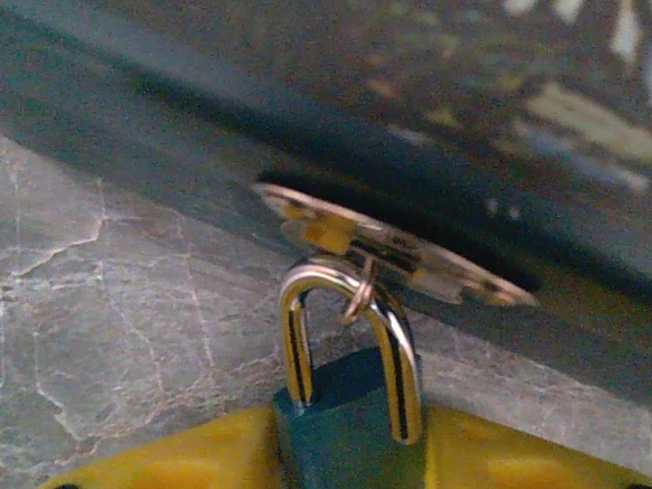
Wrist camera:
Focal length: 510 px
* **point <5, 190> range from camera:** 103 mm
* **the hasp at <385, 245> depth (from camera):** 59 mm
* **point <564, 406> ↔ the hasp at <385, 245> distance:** 66 mm
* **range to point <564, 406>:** 100 mm
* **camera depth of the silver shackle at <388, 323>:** 67 mm
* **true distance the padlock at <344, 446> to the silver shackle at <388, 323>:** 24 mm
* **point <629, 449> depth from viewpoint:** 99 mm
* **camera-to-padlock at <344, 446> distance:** 78 mm
